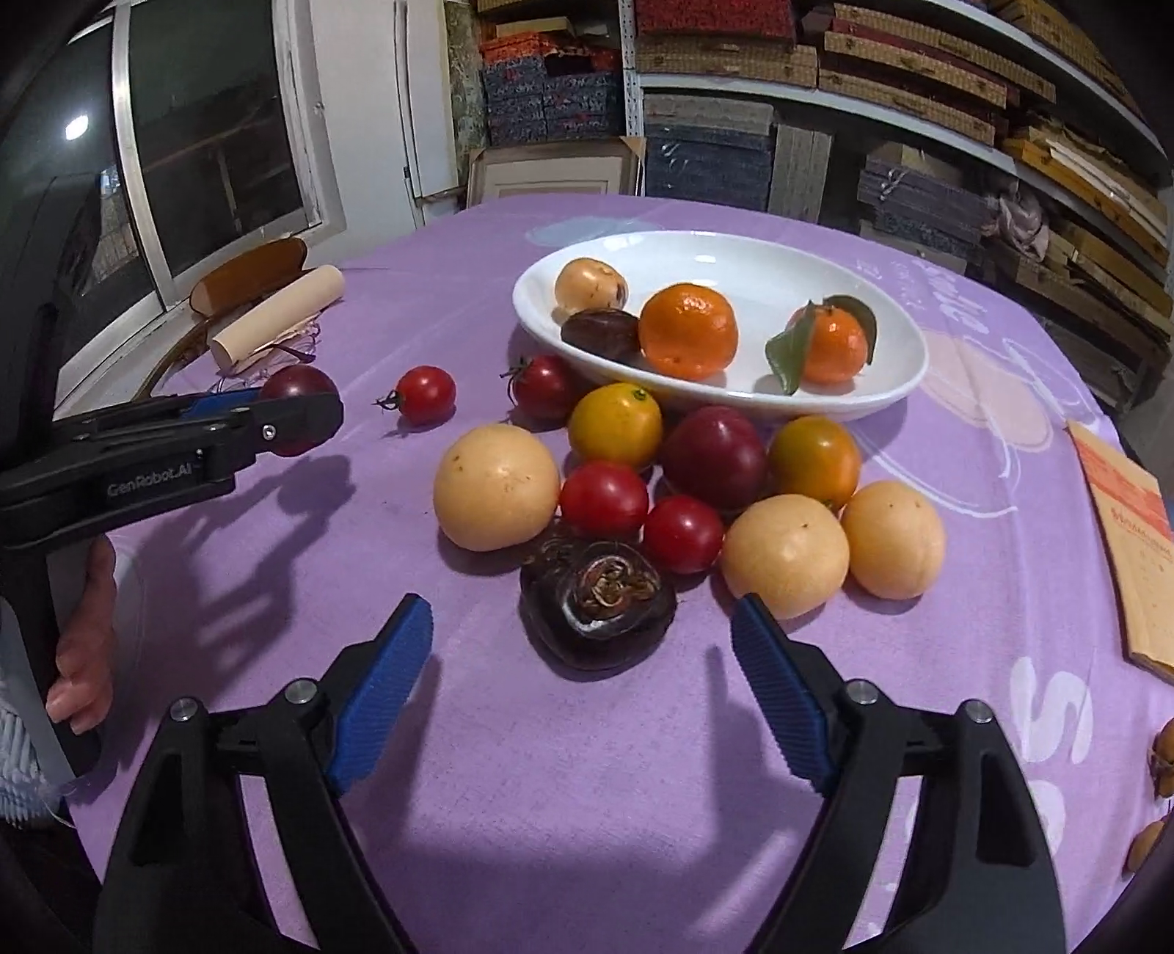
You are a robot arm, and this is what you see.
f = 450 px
[request] Which side of the white plate near (768, 279) would you tap to send it toward the middle of the picture, right or left?
(a) left
(b) right
[reply] (b)
[request] Which way should the camera pan to push the white plate near (768, 279) further from the centre of the view, left or right?
(a) right
(b) left
[reply] (b)
